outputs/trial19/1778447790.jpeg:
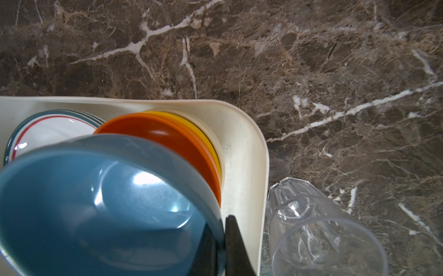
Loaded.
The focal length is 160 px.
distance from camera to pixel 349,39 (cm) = 17.0
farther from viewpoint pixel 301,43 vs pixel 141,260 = pixel 301,43
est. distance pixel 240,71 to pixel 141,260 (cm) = 19.6
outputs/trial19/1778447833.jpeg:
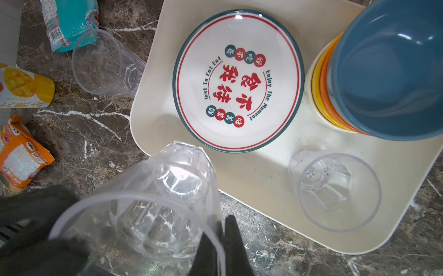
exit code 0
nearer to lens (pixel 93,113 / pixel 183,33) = pixel 183,33
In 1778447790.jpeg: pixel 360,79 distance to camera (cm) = 17.5
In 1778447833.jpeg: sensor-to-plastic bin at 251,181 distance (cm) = 27.3
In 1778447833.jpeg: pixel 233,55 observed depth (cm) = 24.9
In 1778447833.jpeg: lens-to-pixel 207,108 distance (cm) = 26.2
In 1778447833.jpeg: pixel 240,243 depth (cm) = 7.1
